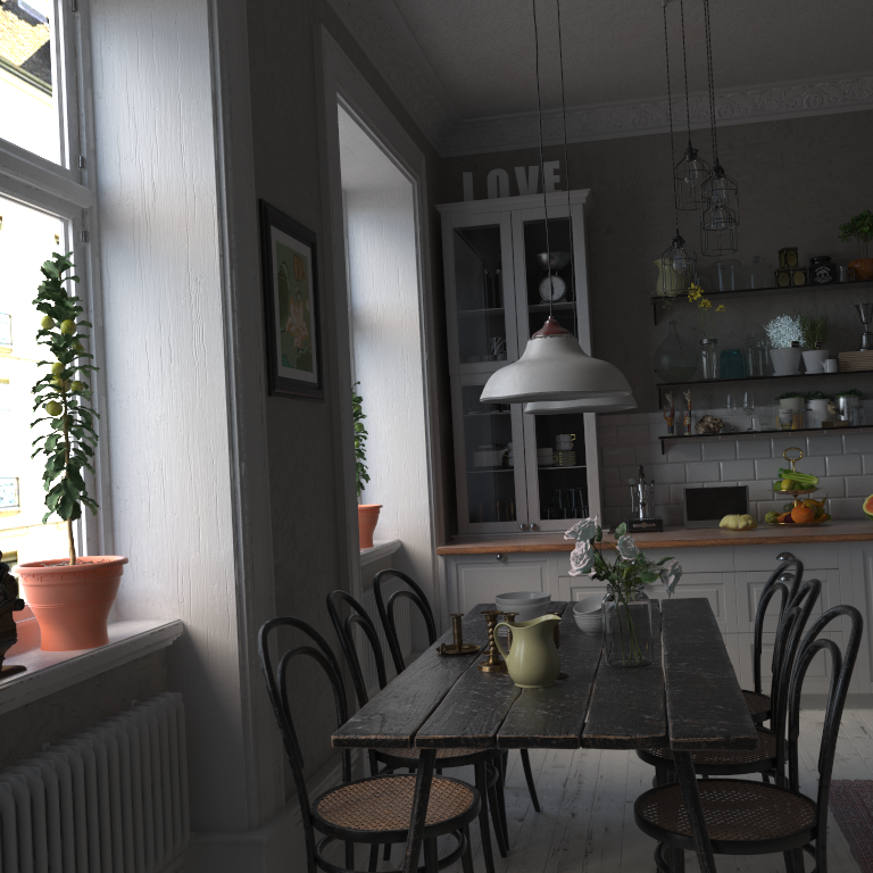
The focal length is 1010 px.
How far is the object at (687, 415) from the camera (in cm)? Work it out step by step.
Edges: (687, 390), (688, 435)
Physical span ~ 26.0 cm
Span in pixels = sqrt((688 - 687)**2 + (435 - 390)**2) = 45 px
Depth = focal length * physical span / span in pixels = 1010 * 26.0 / 45 = 583.6 cm
